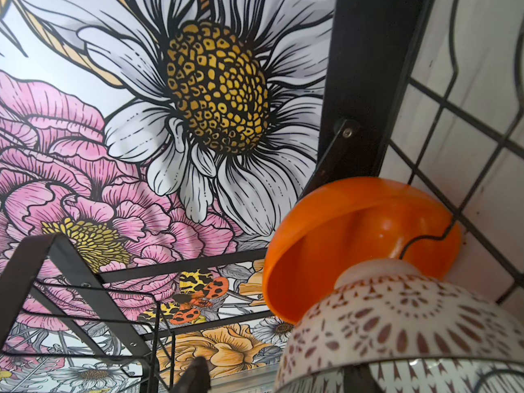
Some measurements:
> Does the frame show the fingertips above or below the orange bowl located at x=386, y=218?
below
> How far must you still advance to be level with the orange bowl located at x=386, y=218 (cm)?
about 9 cm
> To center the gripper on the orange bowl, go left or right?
right
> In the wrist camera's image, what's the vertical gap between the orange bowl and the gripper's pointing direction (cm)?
up: 1 cm
